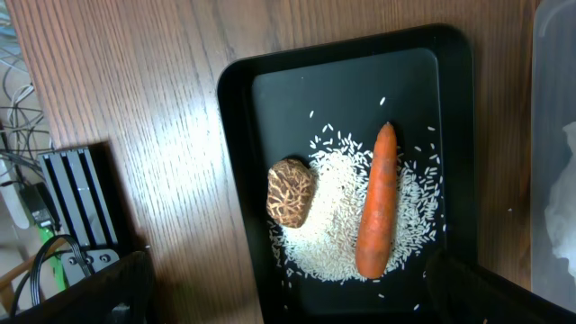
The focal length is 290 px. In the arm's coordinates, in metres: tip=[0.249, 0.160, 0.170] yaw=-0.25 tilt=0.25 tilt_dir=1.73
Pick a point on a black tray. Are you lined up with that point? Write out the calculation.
Black tray: pixel (407, 66)
Where the gripper would land: (309, 157)
Gap right in the image ≈ 0.078 m
Gap up in the image ≈ 0.079 m
Image right, in the arm's axes = (cos(yaw), sin(yaw)) = (cos(-0.25), sin(-0.25)) = (0.969, -0.247)
Image up, in the arm's axes = (-sin(yaw), cos(yaw)) = (0.247, 0.969)
Move = gap right * image right + gap up * image up = 0.078 * (0.969, -0.247) + 0.079 * (0.247, 0.969) = (0.095, 0.057) m
New position = tip + move = (0.249, 0.160) + (0.095, 0.057) = (0.344, 0.217) m
Length of the move = sqrt(0.095^2 + 0.057^2) = 0.111 m
Lined up (within 0.02 m)? 0.111 >= 0.02, so no
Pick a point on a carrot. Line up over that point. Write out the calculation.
Carrot: pixel (374, 232)
Where the gripper would land: (309, 157)
Gap right in the image ≈ 0.058 m
Gap up in the image ≈ -0.058 m
Image right, in the arm's axes = (cos(yaw), sin(yaw)) = (cos(-0.25), sin(-0.25)) = (0.969, -0.247)
Image up, in the arm's axes = (-sin(yaw), cos(yaw)) = (0.247, 0.969)
Move = gap right * image right + gap up * image up = 0.058 * (0.969, -0.247) + (-0.058) * (0.247, 0.969) = (0.042, -0.071) m
New position = tip + move = (0.249, 0.160) + (0.042, -0.071) = (0.291, 0.089) m
Length of the move = sqrt(0.042^2 + (-0.071)^2) = 0.082 m
Lined up before moving (within 0.02 m)? 0.082 >= 0.02, so no
